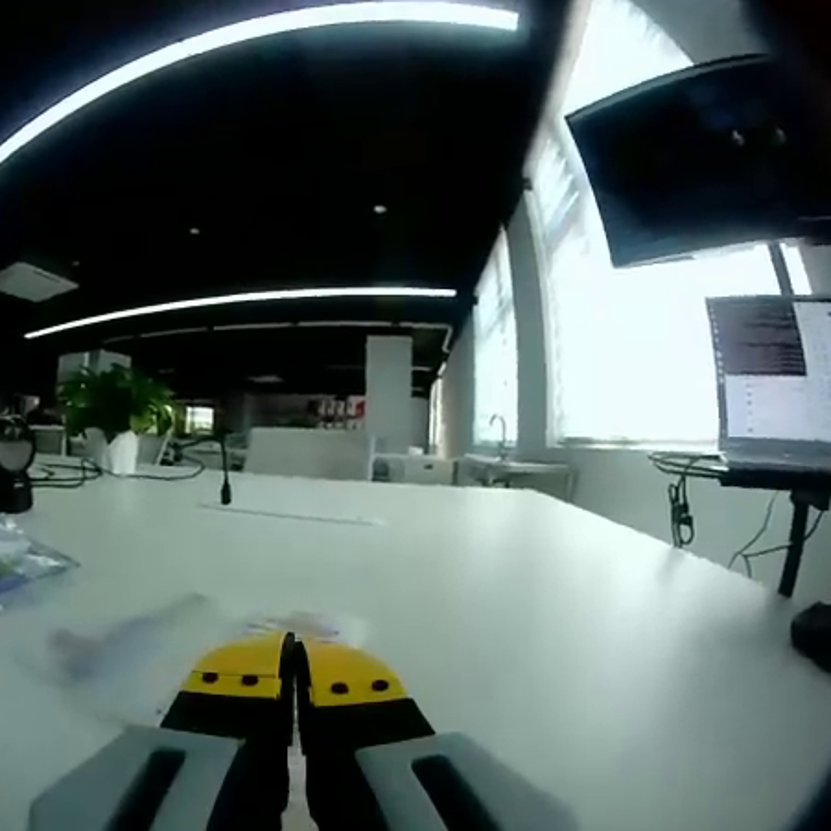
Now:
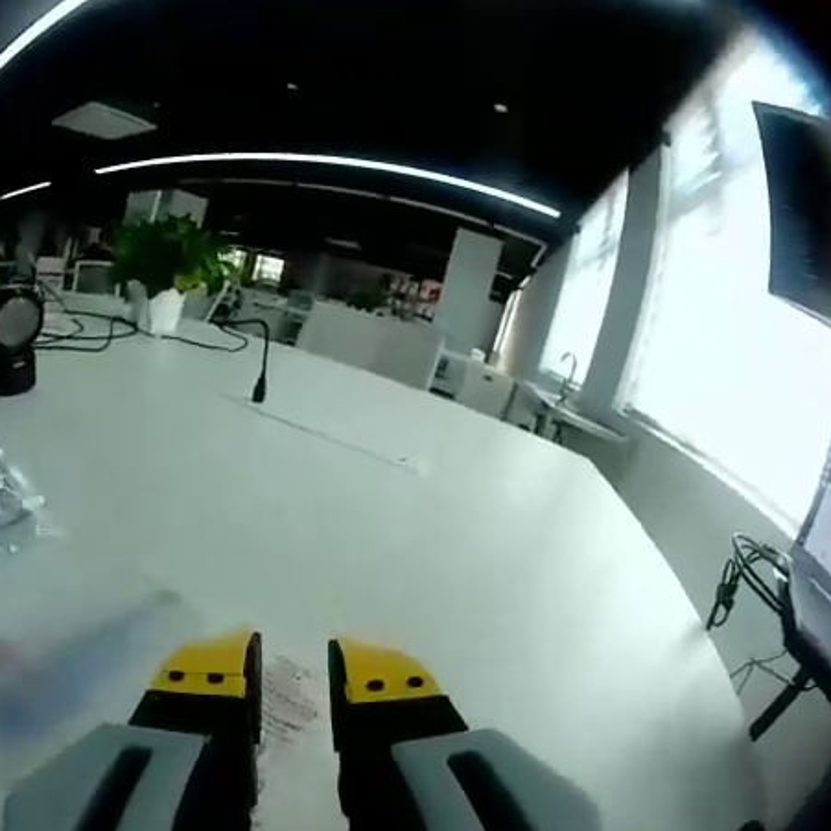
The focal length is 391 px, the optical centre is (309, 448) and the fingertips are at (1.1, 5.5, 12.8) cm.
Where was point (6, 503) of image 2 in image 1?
[45, 562]
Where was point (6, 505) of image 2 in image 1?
[45, 563]
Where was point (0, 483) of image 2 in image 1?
[36, 551]
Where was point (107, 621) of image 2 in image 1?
[155, 616]
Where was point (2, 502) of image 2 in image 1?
[42, 561]
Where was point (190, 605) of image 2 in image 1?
[220, 605]
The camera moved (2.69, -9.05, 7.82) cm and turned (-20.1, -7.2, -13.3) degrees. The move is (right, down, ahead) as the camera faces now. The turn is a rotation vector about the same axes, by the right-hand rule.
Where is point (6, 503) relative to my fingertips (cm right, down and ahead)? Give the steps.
Match in image 1: (45, 562)
Lens distortion: significant, but it mostly cancels in the depth
Without the rotation = (45, 562) rotated by (20.1, 7.2, 13.3) degrees = (112, 367)
Disparity in y = 367 − 503 = -136 px
Pixels from centre = 367 − 448 = -81 px
Depth = (focal length × move down − pixels from centre × move ahead) ÷ disparity = (391 × (-9.05) − (-81) × 7.82) ÷ (-136) = (-3538.55 − (-633.42)) ÷ (-136) = -2905.13 ÷ (-136) = 21.4 cm
Right of the camera ≈ -21.6 cm
Down from the camera ≈ 3.9 cm
From the fingertips = (right, down, depth) − fingertips = (-21.6, 3.9, 21.4) − (1.1, 5.5, 12.8) = (-22.7, -1.6, 8.6) cm
Would closing now pinch that exact spot? no
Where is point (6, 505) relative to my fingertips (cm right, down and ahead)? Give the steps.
Match in image 1: (45, 563)
Lens distortion: significant, but it mostly cancels in the depth
Without the rotation = (45, 563) rotated by (20.1, 7.2, 13.3) degrees = (112, 368)
Disparity in y = 368 − 505 = -137 px
Pixels from centre = 368 − 448 = -80 px
Depth = (focal length × move down − pixels from centre × move ahead) ÷ disparity = (391 × (-9.05) − (-80) × 7.82) ÷ (-137) = (-3538.55 − (-625.6)) ÷ (-137) = -2912.95 ÷ (-137) = 21.3 cm
Right of the camera ≈ -21.5 cm
Down from the camera ≈ 4.0 cm
From the fingertips = (right, down, depth) − fingertips = (-21.5, 4.0, 21.3) − (1.1, 5.5, 12.8) = (-22.6, -1.5, 8.5) cm
Would closing now pinch that exact spot? no
